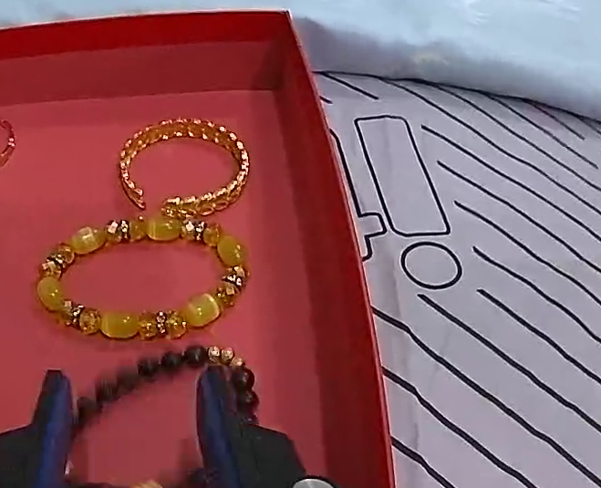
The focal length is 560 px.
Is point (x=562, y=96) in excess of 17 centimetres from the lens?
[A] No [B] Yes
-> [B] Yes
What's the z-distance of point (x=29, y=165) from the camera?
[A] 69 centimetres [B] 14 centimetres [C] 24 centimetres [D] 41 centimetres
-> [C] 24 centimetres
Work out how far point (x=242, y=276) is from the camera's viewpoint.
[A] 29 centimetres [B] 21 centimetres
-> [B] 21 centimetres
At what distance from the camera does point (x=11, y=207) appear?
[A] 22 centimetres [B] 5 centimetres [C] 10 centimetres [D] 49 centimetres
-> [A] 22 centimetres
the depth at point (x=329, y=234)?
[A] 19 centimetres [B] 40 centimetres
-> [A] 19 centimetres
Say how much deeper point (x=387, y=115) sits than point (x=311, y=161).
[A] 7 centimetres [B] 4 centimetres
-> [A] 7 centimetres
